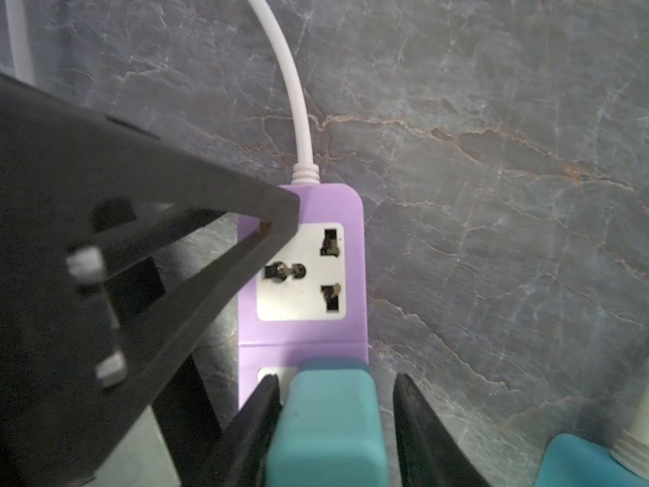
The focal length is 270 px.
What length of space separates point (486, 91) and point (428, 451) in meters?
0.144

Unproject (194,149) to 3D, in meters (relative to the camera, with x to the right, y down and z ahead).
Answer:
(-0.066, -0.045, 0.140)

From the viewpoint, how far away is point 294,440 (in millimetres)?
60

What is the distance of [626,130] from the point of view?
12.4 centimetres

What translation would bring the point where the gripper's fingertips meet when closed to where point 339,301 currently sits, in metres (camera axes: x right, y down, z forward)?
(0.003, -0.027, 0.007)

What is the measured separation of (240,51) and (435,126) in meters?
0.106

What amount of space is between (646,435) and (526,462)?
47 mm

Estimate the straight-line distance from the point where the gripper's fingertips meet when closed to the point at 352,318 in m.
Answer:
0.024

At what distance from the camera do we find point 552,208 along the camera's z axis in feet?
0.415

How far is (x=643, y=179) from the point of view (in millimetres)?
123

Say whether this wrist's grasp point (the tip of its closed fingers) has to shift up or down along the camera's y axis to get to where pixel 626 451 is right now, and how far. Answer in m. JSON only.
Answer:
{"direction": "down", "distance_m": 0.033}

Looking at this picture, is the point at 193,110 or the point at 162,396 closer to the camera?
the point at 162,396

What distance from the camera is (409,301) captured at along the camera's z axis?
131mm

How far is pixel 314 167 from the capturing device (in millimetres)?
123

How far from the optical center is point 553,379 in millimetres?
125

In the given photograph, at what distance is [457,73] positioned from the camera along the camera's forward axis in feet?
0.430

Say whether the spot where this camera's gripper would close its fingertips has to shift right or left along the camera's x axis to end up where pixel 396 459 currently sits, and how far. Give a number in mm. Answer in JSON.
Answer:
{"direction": "right", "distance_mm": 31}

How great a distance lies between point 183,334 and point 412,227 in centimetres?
10.3

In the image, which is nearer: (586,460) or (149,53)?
(586,460)

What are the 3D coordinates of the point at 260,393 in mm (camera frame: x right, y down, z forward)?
(-19, 42, 85)

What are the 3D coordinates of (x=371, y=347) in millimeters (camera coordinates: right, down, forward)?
(23, 46, 132)

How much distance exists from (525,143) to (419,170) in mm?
52

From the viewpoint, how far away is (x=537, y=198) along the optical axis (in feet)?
0.417

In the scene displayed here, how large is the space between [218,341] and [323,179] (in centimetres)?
9.1
